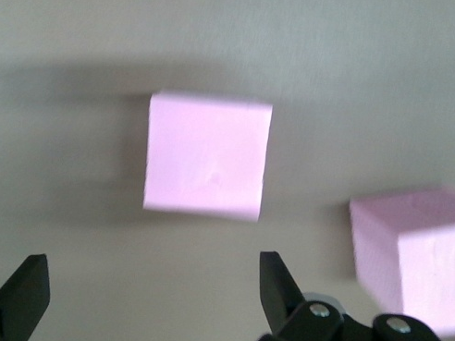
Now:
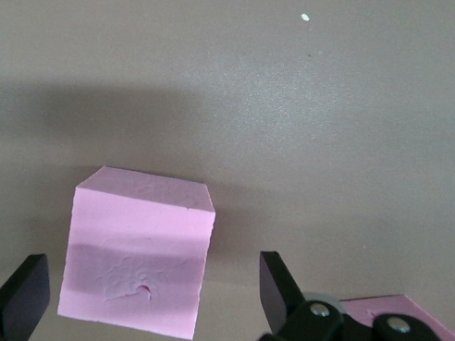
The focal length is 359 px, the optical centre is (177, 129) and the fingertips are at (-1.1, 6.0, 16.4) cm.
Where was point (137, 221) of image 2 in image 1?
[205, 121]
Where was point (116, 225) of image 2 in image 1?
[188, 125]
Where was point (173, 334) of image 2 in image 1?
[243, 211]
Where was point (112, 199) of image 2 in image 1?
[182, 105]
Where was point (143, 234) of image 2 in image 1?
[212, 131]
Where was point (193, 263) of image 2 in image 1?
[256, 152]
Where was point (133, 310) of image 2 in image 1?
[208, 193]
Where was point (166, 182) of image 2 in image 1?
[221, 95]
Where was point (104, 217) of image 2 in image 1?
[177, 120]
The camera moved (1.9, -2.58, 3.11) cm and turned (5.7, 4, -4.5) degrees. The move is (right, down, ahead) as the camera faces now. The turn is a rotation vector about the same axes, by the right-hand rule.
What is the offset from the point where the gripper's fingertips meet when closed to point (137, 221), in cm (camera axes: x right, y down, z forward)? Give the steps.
Match in image 1: (205, 121)
Lens distortion: small
With the camera's turn undone = (205, 121) rotated by (-5.7, -4, 4.5) degrees = (179, 158)
Disparity in y = 158 - 221 = -63 px
Pixels from centre = 158 - 129 = 29 px
Depth = (focal length * move down - pixels from centre * move ahead) / disparity = (359 * (-2.58) - 29 * 3.11) / (-63) = (-926.22 - 90.19) / (-63) = -1016.41 / (-63) = 16.1 cm
Right of the camera = (x - centre x) * depth / focal length = (137 - 177) * 16.1 / 359 = -1.8 cm
Down from the camera = (y - centre y) * depth / focal length = (221 - 129) * 16.1 / 359 = 4.1 cm
Offset = (right, down, depth) - fingertips = (-1.8, 4.1, 16.1) - (-1.1, 6.0, 16.4) = (-0.7, -1.9, -0.3) cm
If I closed now, would that point be between the fingertips? maybe
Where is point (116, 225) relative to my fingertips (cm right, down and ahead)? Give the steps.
Match in image 1: (188, 125)
Lens distortion: small
With the camera's turn undone = (188, 125) rotated by (-5.7, -4, 4.5) degrees = (162, 161)
Disparity in y = 161 - 225 = -64 px
Pixels from centre = 161 - 129 = 32 px
Depth = (focal length * move down - pixels from centre * move ahead) / disparity = (359 * (-2.58) - 32 * 3.11) / (-64) = (-926.22 - 99.52) / (-64) = -1025.74 / (-64) = 16.0 cm
Right of the camera = (x - centre x) * depth / focal length = (116 - 177) * 16.0 / 359 = -2.7 cm
Down from the camera = (y - centre y) * depth / focal length = (225 - 129) * 16.0 / 359 = 4.3 cm
Offset = (right, down, depth) - fingertips = (-2.7, 4.3, 16.0) - (-1.1, 6.0, 16.4) = (-1.6, -1.7, -0.4) cm
If I closed now, would that point be between the fingertips? maybe
